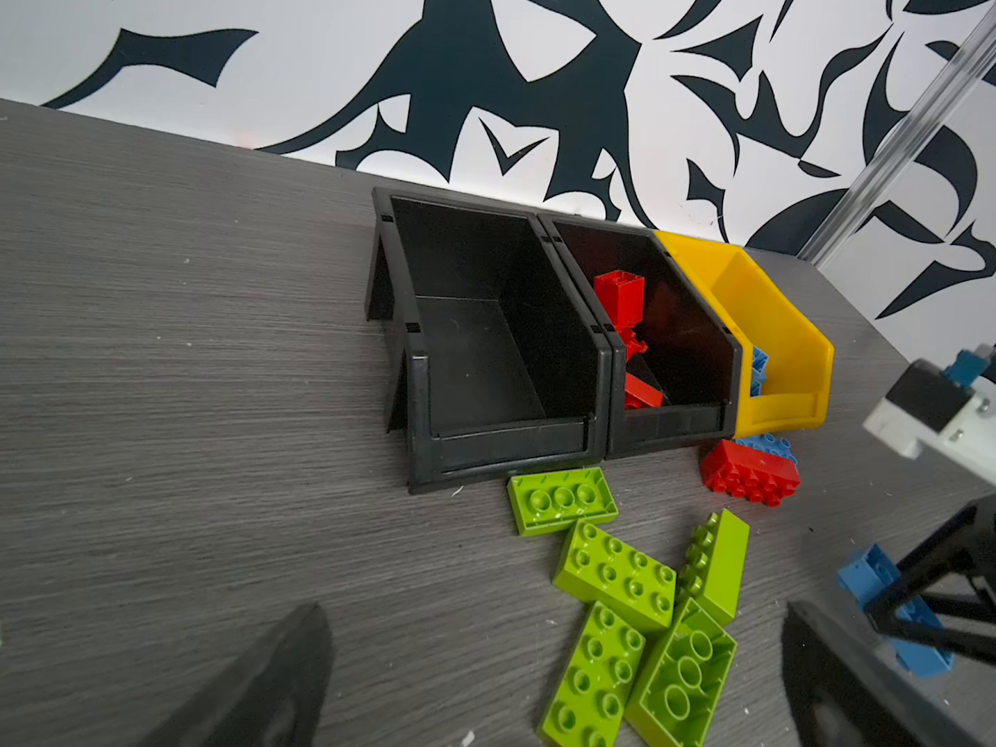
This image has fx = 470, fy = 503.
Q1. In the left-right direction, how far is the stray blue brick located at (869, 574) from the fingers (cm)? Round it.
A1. 20 right

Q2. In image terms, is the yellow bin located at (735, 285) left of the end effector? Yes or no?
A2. no

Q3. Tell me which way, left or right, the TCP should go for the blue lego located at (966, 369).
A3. right

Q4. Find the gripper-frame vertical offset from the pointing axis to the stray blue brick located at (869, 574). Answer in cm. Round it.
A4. 15 down

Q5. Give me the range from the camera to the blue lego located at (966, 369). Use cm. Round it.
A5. 25

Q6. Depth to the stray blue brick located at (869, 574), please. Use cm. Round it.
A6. 29

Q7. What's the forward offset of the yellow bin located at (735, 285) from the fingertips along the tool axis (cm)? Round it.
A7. 40

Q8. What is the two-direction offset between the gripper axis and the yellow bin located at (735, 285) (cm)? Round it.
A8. 20 right / 6 down

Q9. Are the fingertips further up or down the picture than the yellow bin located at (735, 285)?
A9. down

